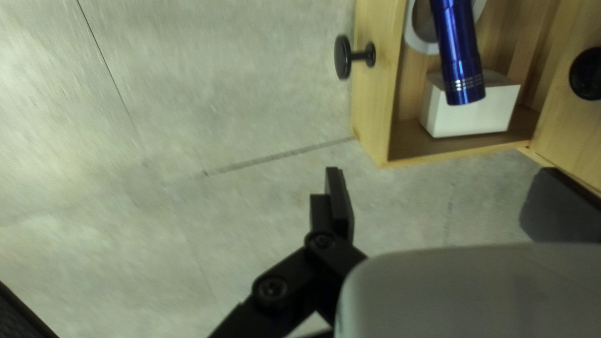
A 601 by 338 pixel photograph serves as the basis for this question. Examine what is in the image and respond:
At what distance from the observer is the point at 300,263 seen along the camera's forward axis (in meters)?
0.105

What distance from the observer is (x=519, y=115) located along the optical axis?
0.304m

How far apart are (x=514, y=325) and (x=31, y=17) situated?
11.51 inches

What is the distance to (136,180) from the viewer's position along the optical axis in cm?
29.3

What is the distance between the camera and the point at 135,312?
0.377m

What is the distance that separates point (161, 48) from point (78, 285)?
10.23 inches

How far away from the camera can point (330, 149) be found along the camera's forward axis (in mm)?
325

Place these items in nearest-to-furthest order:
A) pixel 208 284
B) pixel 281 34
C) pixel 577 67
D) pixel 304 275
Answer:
pixel 304 275 < pixel 577 67 < pixel 281 34 < pixel 208 284

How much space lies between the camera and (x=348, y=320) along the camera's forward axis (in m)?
0.071

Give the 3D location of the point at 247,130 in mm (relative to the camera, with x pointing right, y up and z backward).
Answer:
(-46, 34, -293)

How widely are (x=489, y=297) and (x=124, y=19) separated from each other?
25.9 cm

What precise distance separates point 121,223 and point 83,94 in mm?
124

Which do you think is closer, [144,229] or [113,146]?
[113,146]

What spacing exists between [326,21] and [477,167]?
25.0cm

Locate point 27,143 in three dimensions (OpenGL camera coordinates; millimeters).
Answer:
(-209, 20, -256)

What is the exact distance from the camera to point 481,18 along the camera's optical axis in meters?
0.277

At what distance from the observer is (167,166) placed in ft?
0.962

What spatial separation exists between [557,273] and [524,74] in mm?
303

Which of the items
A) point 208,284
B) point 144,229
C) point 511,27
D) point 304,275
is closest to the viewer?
point 304,275

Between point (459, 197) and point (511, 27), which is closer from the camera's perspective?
point (511, 27)

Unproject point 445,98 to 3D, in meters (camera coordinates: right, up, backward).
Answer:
(0.112, 0.055, -0.258)

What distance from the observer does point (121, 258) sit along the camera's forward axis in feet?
1.098

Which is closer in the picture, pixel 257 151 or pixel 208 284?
pixel 257 151
